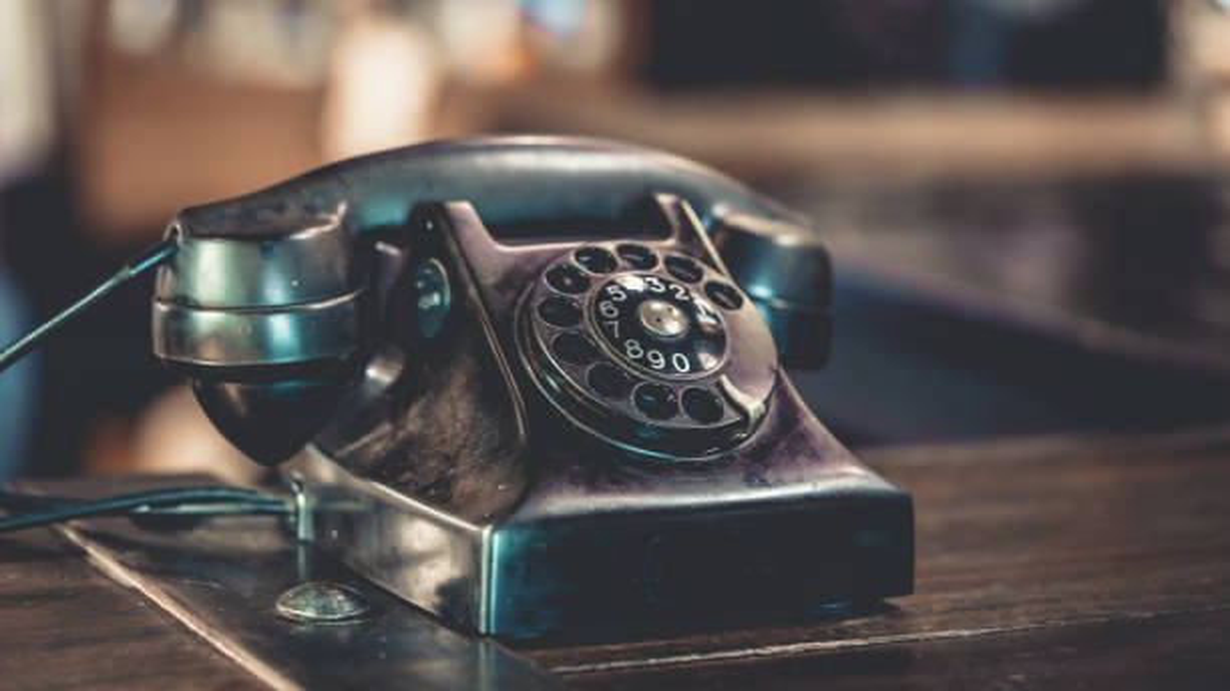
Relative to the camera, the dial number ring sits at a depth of thirty inches.
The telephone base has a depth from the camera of twenty-eight inches.
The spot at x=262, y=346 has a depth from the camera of thirty inches.
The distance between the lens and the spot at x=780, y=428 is thirty inches.
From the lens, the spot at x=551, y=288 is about thirty inches away.
